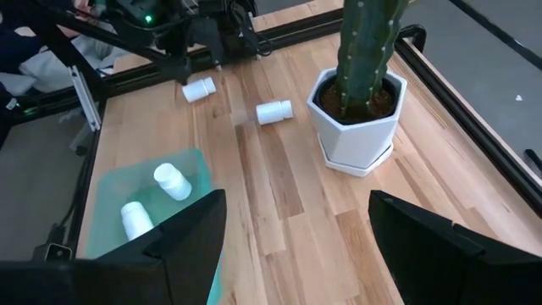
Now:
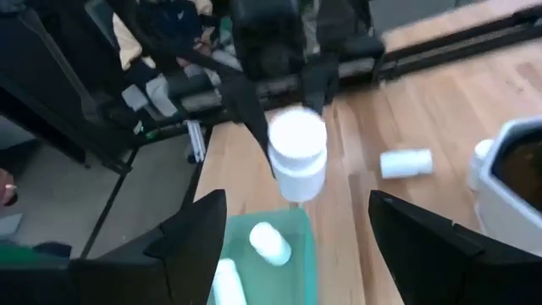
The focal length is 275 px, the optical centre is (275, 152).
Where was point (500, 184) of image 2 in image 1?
[317, 105]
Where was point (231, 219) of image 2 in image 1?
[135, 169]
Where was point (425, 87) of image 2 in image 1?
[290, 58]
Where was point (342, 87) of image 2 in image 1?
[229, 58]
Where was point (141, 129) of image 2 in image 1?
[17, 105]
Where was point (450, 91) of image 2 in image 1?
[307, 60]
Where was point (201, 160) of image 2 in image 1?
[97, 129]
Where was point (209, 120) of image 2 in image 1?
[101, 95]
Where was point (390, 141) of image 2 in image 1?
[265, 98]
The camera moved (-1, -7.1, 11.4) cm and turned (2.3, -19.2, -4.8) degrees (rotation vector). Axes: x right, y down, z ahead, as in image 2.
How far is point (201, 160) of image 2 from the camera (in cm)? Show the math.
In image 1: (97, 129)
Lens distortion: small
With the camera's turn undone = (97, 129) rotated by (-2.3, 19.2, 4.8) degrees = (210, 133)
Parallax in y = 133 - 160 = -27 px
Pixels from centre = 133 - 152 = -19 px
Depth = (focal length · move down - pixels from centre · move ahead) / parallax = (275 · (-7.1) - (-19) · 11.4) / (-27) = (-1952.5 - (-216.6)) / (-27) = -1735.9 / (-27) = 64.3 cm
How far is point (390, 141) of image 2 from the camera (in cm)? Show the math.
In image 1: (265, 98)
Lens distortion: small
With the camera's turn undone = (265, 98) rotated by (-2.3, 19.2, 4.8) degrees = (364, 110)
Parallax in y = 110 - 141 = -31 px
Pixels from centre = 110 - 152 = -42 px
Depth = (focal length · move down - pixels from centre · move ahead) / parallax = (275 · (-7.1) - (-42) · 11.4) / (-31) = (-1952.5 - (-478.8)) / (-31) = -1473.7 / (-31) = 47.5 cm
